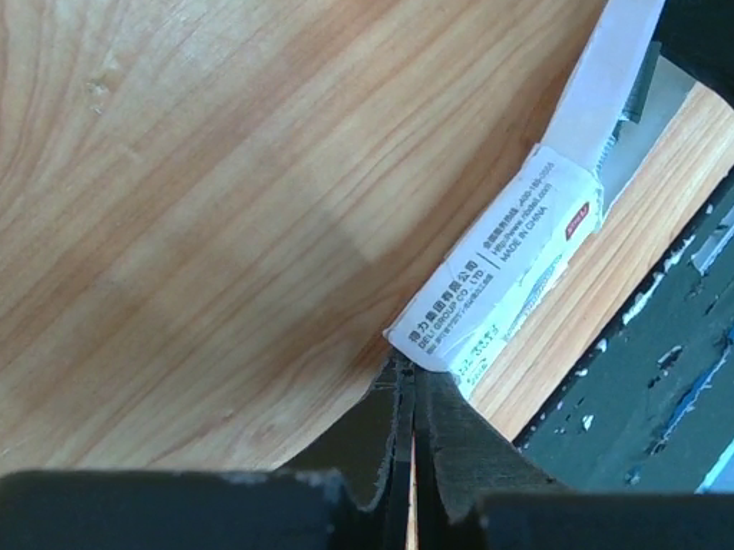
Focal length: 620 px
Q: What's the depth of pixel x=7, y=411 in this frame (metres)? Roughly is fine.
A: 0.11
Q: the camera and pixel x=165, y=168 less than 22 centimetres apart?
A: Yes
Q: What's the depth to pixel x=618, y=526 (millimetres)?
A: 31
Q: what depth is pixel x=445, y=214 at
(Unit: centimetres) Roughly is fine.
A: 15
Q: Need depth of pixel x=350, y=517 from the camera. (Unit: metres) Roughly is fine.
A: 0.04
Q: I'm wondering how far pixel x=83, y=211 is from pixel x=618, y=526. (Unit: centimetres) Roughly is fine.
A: 10
